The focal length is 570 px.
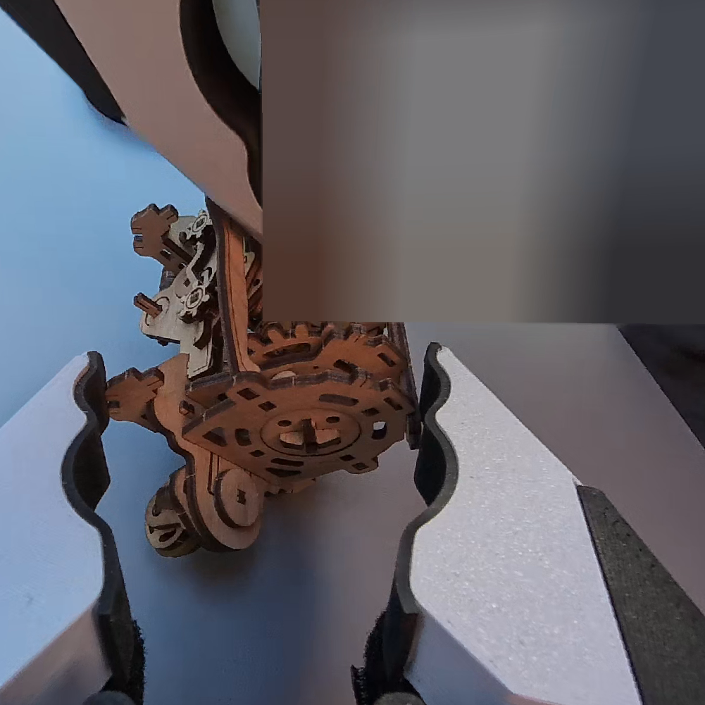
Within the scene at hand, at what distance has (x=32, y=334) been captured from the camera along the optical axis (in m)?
0.189

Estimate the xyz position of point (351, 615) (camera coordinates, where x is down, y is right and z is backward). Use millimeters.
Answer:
(77, -1, -159)

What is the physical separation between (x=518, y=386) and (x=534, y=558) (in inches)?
5.97

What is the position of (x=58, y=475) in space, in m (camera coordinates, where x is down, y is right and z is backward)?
(0.020, -0.048, -0.084)

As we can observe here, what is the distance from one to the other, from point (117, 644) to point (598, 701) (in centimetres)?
5.8

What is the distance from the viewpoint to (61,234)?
22.0cm

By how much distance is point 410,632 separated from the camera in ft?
0.229

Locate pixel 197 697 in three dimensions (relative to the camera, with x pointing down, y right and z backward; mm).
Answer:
(91, -41, -137)

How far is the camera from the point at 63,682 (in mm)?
60

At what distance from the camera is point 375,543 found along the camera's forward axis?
0.174 meters

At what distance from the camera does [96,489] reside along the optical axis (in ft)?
0.324

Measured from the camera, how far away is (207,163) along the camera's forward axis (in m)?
0.120

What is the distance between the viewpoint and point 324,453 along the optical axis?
0.140 metres

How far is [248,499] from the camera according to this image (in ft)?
0.458
